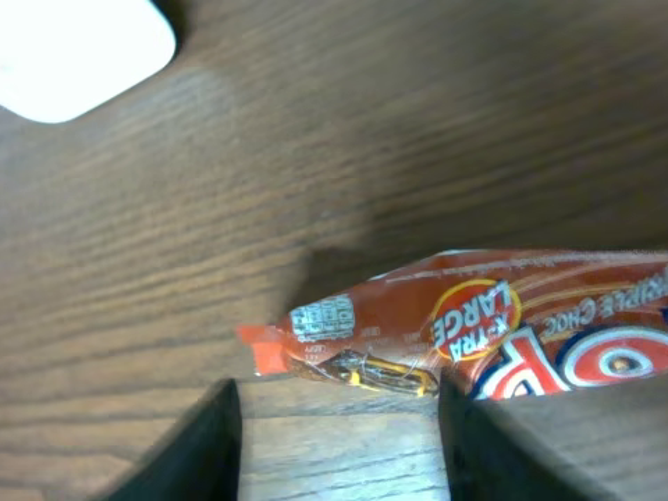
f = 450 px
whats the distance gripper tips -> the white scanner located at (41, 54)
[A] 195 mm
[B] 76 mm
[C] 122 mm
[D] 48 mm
[A] 195 mm
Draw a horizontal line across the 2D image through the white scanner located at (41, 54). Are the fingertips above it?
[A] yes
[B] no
[B] no
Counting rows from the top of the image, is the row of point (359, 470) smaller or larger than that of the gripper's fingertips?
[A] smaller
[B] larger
[B] larger
